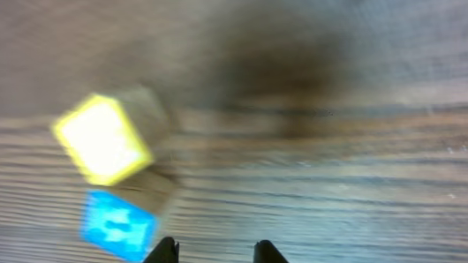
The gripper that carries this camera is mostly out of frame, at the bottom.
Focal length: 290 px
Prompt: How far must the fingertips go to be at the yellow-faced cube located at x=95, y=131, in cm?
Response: About 6.9 cm.

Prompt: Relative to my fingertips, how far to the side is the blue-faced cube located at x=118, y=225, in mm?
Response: For the blue-faced cube located at x=118, y=225: 47 mm to the left.

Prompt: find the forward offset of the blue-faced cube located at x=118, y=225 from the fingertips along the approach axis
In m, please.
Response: Close to 0.030 m.

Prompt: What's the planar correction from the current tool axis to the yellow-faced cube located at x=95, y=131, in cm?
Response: Aligning the claw with the yellow-faced cube located at x=95, y=131 in the gripper's own frame takes 5.1 cm to the left and 2.9 cm up.

